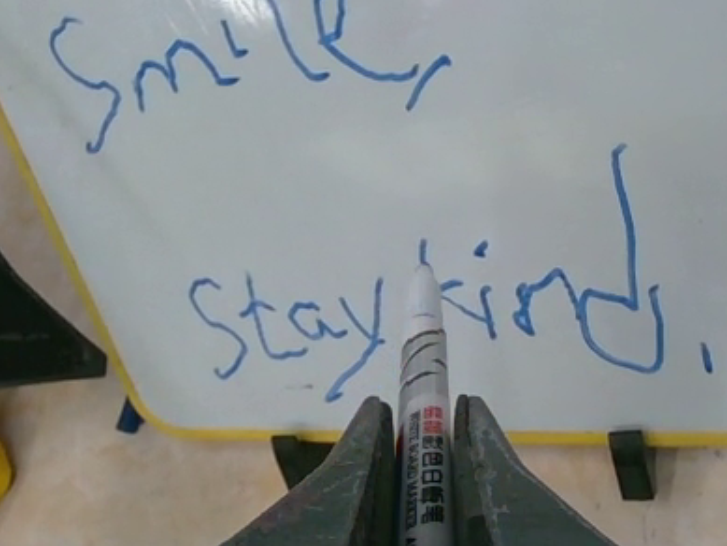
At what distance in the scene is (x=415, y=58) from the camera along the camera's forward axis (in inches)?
10.87

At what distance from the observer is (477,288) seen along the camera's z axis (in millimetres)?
307

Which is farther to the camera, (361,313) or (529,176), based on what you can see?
(361,313)

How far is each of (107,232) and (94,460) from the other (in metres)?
0.17

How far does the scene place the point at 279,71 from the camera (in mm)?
301

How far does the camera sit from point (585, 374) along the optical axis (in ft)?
0.99

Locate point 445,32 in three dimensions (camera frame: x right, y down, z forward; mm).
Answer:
(28, -79, 267)

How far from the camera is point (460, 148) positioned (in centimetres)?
28.4

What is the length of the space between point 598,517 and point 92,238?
0.844 feet

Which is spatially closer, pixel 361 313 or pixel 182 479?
pixel 361 313

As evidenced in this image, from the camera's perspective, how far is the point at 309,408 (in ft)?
1.23

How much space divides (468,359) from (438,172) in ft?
0.26

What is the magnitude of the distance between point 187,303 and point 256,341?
0.119 ft

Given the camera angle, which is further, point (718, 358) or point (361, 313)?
point (361, 313)

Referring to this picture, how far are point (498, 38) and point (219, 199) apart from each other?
0.454 feet

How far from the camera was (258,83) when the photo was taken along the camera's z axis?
0.31m

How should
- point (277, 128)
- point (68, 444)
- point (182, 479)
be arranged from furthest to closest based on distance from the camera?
point (68, 444) > point (182, 479) > point (277, 128)

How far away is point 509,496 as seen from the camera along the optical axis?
9.2 centimetres

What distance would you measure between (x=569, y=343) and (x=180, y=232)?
17.3 centimetres

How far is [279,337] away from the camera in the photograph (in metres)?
0.36

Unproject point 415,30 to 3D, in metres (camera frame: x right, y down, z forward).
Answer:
(0.018, -0.080, 0.271)

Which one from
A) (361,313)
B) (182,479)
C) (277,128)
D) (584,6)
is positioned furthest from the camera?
(182,479)

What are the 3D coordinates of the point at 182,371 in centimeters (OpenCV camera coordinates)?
(-8.6, 4.8, 40.0)
